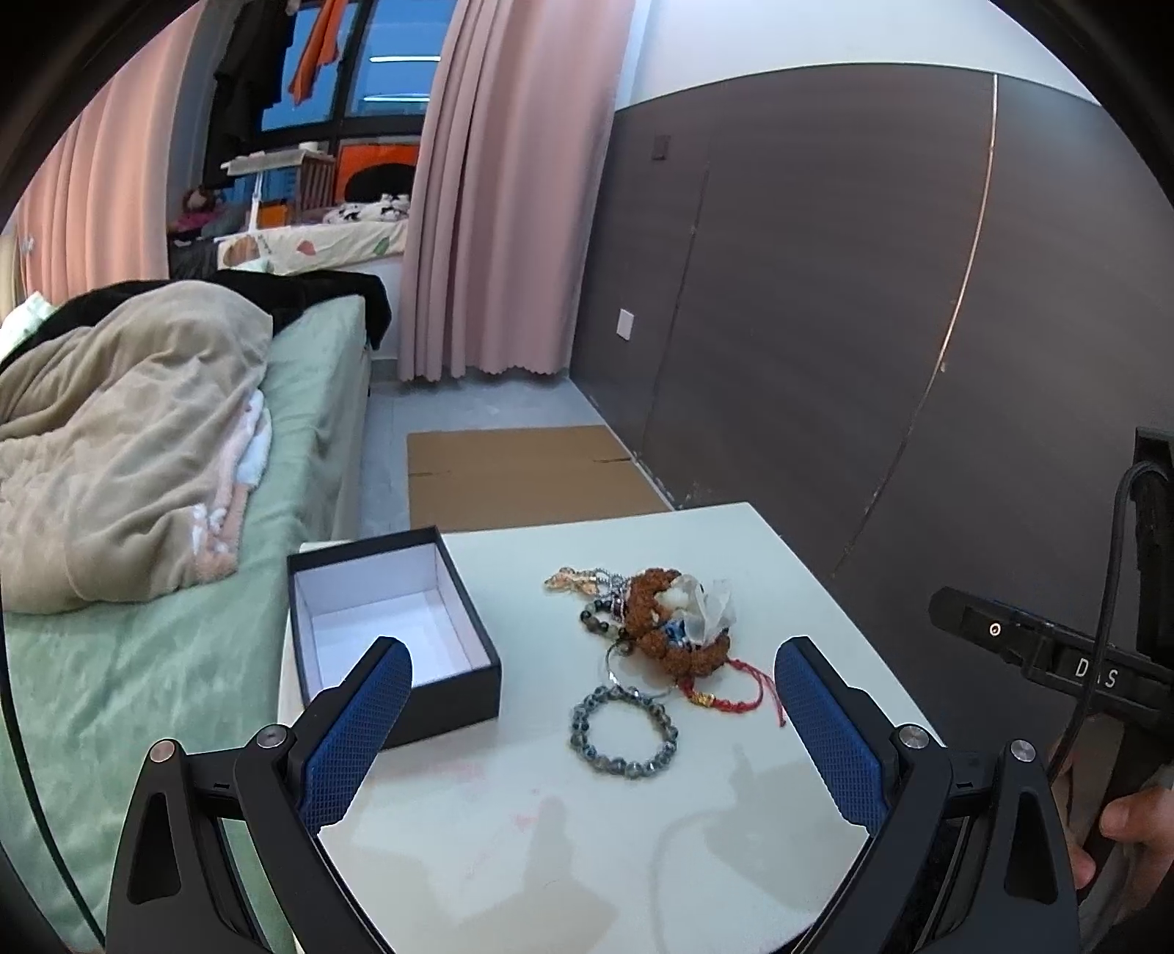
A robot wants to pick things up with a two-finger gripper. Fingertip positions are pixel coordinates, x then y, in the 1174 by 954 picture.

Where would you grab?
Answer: [[616, 604], [732, 655]]

